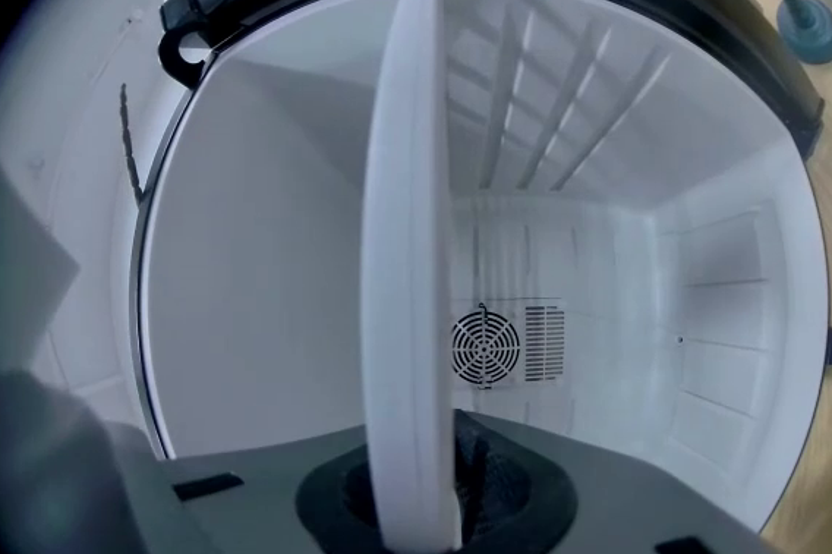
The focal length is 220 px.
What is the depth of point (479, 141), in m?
0.149
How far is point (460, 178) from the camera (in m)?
0.195
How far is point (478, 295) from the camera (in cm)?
23.9
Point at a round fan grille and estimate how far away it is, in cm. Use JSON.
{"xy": [488, 348], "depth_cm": 24.2}
